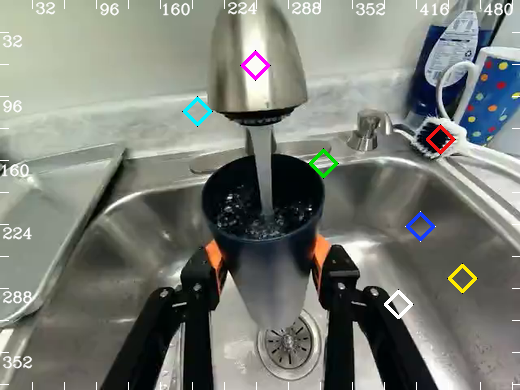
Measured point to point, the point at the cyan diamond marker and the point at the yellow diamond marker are 512 mm apart.
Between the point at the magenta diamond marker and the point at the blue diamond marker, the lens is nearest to the point at the magenta diamond marker.
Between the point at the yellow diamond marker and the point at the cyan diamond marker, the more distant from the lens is the point at the cyan diamond marker.
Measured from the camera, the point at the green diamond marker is 339 mm away.
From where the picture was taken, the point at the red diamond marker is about 298 mm away.
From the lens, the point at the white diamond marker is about 339 mm away.
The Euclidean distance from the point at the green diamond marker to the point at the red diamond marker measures 178 mm.
